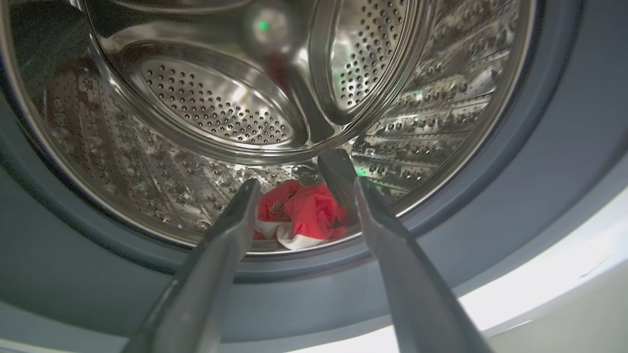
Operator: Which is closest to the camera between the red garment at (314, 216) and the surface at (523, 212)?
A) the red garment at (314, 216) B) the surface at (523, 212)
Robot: B
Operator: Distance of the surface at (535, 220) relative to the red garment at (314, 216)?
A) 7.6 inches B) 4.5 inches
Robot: A
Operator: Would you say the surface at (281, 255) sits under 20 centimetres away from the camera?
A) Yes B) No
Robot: B
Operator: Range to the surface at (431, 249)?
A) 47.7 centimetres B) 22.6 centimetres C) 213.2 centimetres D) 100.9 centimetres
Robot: B
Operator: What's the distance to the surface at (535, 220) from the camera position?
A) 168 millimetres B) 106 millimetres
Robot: A
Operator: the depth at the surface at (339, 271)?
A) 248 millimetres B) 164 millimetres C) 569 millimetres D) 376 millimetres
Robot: A
